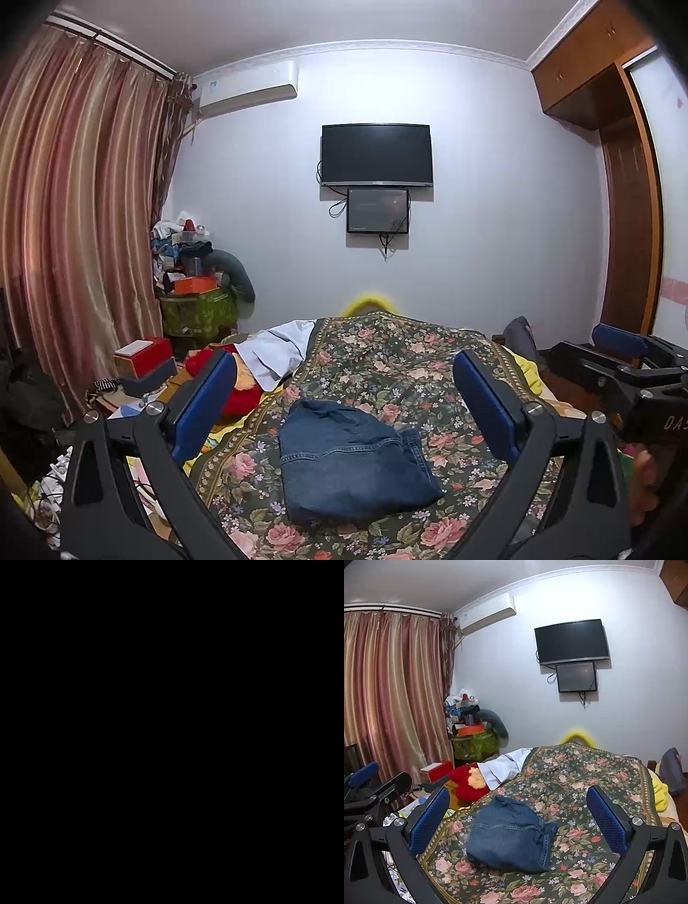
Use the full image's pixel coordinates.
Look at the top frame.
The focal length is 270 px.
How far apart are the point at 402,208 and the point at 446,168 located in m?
0.46

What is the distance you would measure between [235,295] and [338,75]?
189.0 centimetres

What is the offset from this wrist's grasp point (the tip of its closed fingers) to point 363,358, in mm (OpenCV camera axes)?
(62, 240, 746)

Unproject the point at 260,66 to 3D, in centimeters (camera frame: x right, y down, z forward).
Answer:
(-72.3, -180.3, 162.6)

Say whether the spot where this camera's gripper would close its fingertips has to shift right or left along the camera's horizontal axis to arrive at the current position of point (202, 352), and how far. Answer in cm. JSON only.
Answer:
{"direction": "left", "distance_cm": 44.7}

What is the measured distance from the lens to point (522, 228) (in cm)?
162.5

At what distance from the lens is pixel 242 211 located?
1.85 metres

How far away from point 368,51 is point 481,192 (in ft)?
4.74

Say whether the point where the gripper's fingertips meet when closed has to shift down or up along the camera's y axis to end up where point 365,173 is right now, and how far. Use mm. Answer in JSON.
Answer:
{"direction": "up", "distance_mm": 728}

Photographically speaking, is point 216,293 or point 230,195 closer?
point 216,293

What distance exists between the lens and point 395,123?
5.165 feet

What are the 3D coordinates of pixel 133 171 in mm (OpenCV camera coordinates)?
(-1522, -763, 1322)

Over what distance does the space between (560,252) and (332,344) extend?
1.94 m

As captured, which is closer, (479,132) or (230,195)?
(479,132)

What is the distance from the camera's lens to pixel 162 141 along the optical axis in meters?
1.55

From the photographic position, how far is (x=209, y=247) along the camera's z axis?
1624 mm

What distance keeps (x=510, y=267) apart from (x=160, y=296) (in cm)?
251.5

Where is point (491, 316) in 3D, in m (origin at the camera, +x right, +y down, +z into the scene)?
(1.103, 0.289, 1.753)

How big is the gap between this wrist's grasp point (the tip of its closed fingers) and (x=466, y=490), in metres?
0.41

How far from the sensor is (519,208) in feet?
5.26

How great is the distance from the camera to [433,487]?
286 mm

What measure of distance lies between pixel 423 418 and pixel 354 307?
4.323 feet

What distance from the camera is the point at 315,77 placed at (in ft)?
5.33

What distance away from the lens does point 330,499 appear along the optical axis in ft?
0.90
